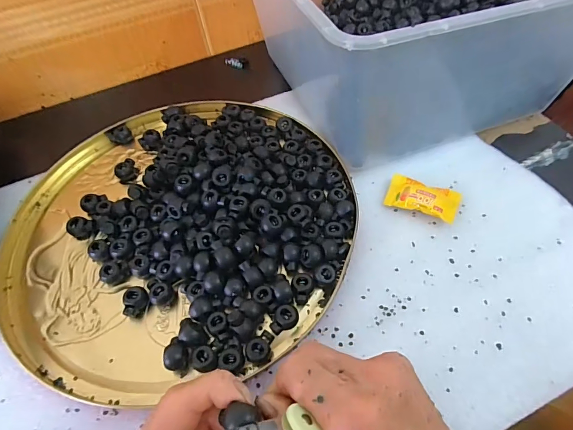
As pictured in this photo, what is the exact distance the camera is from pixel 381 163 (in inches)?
14.12

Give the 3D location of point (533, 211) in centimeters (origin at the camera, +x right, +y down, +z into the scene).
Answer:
(20.8, -0.3, 30.1)

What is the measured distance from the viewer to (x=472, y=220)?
0.31m

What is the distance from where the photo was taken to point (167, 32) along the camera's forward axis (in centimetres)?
47.3

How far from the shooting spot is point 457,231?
30.5 centimetres

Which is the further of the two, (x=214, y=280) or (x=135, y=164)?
(x=135, y=164)

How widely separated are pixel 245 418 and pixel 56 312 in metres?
0.20

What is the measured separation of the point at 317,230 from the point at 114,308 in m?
0.17

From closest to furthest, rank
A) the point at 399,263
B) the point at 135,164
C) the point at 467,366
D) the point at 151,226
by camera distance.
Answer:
the point at 467,366, the point at 399,263, the point at 151,226, the point at 135,164

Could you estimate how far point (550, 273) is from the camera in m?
0.27

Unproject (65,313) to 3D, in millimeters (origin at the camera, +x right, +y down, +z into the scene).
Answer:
(-169, 76, 300)

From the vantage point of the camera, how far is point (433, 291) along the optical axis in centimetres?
28.0

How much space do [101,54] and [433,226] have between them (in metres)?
0.43

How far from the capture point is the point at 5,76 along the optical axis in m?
0.43

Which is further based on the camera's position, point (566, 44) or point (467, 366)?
point (566, 44)

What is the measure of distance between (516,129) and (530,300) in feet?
0.70

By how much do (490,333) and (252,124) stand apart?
286 millimetres

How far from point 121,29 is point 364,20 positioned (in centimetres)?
28.5

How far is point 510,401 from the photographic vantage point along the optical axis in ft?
0.76

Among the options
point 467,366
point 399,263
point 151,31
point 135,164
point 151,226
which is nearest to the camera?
point 467,366

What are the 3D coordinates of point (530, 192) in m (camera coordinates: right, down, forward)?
(0.212, -0.020, 0.312)

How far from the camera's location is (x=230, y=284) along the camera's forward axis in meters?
0.28

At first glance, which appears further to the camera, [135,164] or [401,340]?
[135,164]
